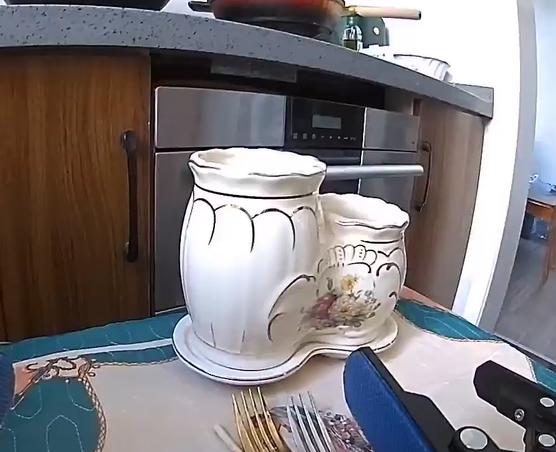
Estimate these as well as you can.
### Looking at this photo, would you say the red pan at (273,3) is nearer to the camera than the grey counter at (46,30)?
no

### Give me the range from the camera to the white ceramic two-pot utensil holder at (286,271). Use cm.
23.5 cm

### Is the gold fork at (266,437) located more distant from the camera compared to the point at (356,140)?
no

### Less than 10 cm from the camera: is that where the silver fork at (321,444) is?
no

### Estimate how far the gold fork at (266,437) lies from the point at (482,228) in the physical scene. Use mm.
1143 mm

